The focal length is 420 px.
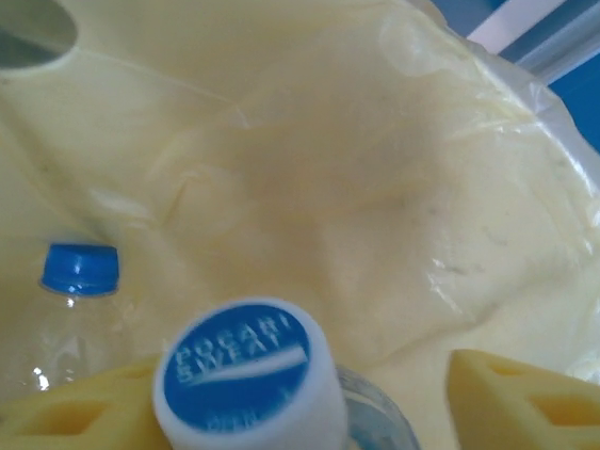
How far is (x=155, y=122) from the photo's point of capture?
0.410 feet

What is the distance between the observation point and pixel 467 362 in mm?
82

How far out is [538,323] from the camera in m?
0.132

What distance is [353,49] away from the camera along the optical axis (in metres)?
0.098

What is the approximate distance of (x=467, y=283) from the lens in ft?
0.470

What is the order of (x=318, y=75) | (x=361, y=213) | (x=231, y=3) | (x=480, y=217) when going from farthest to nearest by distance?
(x=361, y=213) > (x=480, y=217) > (x=318, y=75) > (x=231, y=3)

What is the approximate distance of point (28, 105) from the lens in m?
0.108

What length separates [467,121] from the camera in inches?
4.24

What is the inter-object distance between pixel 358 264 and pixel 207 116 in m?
0.081

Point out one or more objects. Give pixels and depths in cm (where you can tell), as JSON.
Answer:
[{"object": "Pocari Sweat bottle", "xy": [249, 381], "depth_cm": 6.4}, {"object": "blue-capped bottle", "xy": [78, 271]}]

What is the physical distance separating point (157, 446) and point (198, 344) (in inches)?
0.89

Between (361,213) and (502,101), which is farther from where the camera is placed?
(361,213)

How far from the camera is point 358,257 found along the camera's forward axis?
16.3cm

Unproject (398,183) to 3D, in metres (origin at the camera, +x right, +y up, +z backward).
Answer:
(0.031, 0.013, -0.133)

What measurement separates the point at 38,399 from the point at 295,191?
9.8 centimetres

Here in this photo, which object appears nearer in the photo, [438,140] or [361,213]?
[438,140]

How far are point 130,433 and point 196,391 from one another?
0.013m

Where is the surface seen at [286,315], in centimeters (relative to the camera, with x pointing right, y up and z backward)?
(-0.2, -1.5, -6.9)
